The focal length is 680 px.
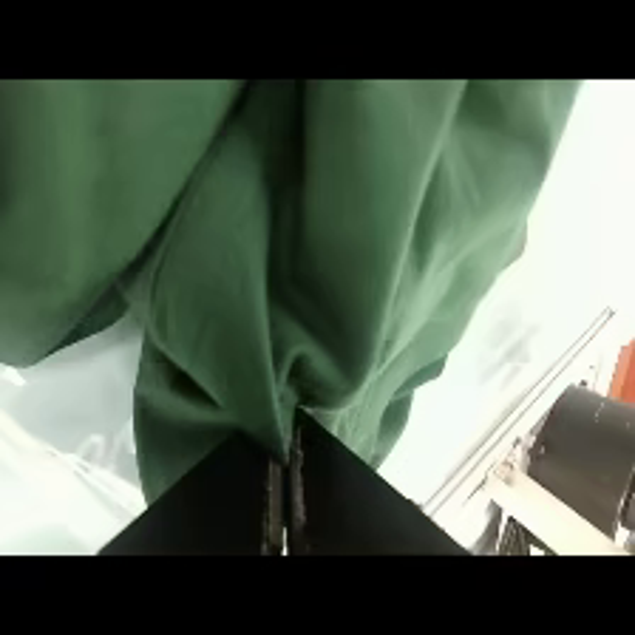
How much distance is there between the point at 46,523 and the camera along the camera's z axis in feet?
0.64

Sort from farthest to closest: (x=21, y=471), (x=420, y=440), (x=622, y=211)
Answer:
1. (x=622, y=211)
2. (x=420, y=440)
3. (x=21, y=471)

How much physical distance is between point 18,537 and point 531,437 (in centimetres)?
44.3

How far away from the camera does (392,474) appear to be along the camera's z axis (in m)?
0.37

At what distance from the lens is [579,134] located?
1.360 feet

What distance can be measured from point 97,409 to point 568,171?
344mm

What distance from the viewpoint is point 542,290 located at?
46.8cm

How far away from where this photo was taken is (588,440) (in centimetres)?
51.6

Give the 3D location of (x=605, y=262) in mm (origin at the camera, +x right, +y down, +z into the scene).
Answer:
(259, -56, 570)

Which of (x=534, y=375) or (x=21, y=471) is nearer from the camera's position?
(x=21, y=471)

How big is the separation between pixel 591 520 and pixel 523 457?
0.07 metres

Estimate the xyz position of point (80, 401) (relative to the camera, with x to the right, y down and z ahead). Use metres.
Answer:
(-0.060, 0.020, 0.191)

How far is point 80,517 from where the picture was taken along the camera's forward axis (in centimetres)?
20.5

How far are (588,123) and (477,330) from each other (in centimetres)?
14.9

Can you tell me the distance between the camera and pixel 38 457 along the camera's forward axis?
18.6cm

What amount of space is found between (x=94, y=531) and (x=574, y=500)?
40.7 cm

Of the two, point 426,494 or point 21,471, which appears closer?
point 21,471

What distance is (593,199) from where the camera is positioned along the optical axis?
1.602 ft

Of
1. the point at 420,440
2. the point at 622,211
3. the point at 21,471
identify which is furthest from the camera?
the point at 622,211

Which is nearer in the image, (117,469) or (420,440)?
(117,469)

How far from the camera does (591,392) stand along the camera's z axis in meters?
0.56

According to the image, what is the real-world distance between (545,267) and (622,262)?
7.85 inches

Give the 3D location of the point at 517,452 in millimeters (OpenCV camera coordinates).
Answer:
(172, 96, 528)
